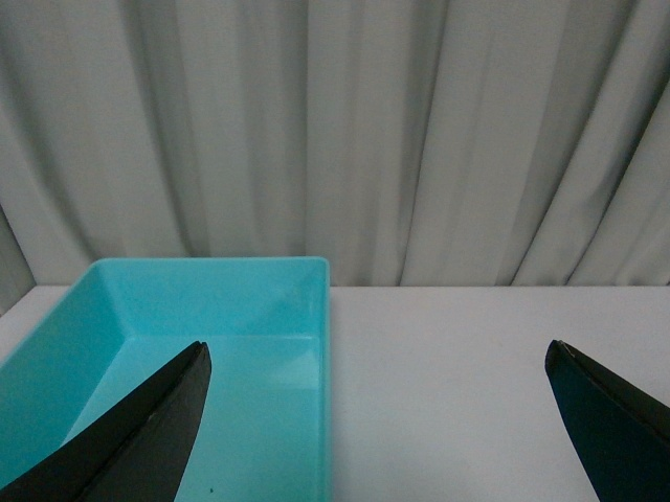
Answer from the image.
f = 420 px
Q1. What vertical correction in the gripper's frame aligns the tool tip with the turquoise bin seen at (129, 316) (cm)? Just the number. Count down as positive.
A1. 21.7

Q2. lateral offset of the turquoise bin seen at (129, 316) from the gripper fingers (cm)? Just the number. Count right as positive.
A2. -23.5

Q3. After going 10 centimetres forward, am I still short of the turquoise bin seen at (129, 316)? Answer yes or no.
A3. yes

